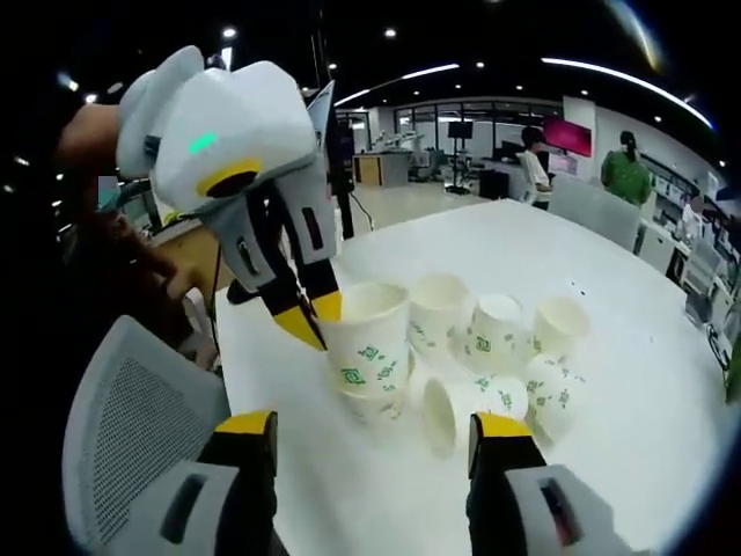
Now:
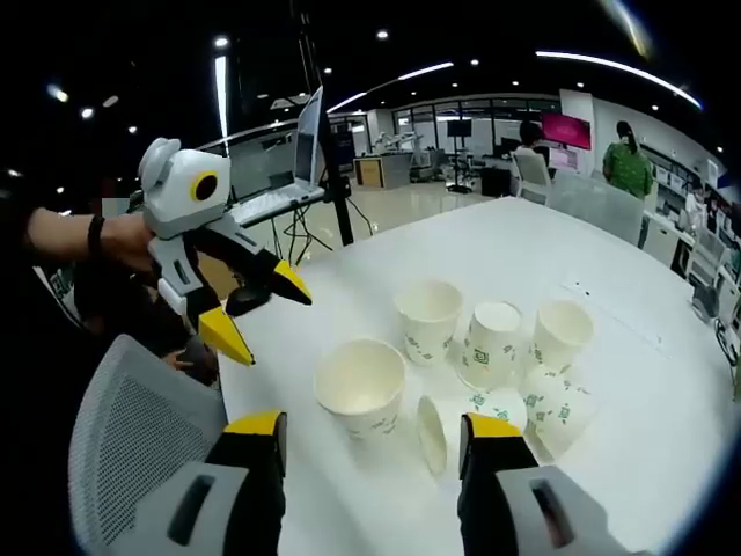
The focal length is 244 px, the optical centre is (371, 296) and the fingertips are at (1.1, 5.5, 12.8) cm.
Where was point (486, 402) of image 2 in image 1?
[491, 385]
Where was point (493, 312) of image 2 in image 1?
[496, 303]
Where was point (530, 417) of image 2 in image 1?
[531, 402]
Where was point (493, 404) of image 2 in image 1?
[497, 388]
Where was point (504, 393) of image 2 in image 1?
[506, 378]
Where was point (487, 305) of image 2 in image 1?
[490, 296]
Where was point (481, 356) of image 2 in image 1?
[483, 343]
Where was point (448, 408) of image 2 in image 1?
[455, 391]
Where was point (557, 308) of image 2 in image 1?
[556, 303]
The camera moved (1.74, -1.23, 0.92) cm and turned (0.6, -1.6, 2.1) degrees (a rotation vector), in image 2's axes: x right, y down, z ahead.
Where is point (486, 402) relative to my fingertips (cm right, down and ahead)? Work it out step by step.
In image 1: (491, 385)
Lens distortion: too large to triangulate
Depth ≈ 17.0 cm
Right of the camera ≈ 9.4 cm
Down from the camera ≈ 8.7 cm
From the fingertips = (right, down, depth) − fingertips = (9.4, 8.7, 17.0) − (1.1, 5.5, 12.8) = (8.3, 3.2, 4.2) cm
Between the fingers? no
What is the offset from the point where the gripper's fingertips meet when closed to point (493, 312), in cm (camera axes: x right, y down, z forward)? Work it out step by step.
In image 1: (496, 303)
Lens distortion: too large to triangulate
Depth ≈ 22.3 cm
Right of the camera ≈ 12.3 cm
Down from the camera ≈ 1.5 cm
From the fingertips = (right, down, depth) − fingertips = (12.3, 1.5, 22.3) − (1.1, 5.5, 12.8) = (11.2, -4.0, 9.5) cm
Between the fingers? no
